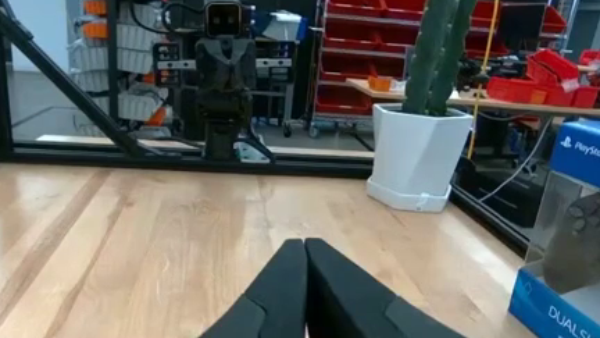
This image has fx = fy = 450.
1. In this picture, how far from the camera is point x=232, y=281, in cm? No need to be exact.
About 43 centimeters.
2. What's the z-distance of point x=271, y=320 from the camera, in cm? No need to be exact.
About 6 centimeters.
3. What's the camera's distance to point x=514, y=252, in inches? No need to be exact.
About 22 inches.
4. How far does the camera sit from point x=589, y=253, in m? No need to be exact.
About 0.37 meters.
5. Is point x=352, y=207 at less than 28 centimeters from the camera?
No.
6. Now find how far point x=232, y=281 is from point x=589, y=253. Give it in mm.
About 301 millimeters.
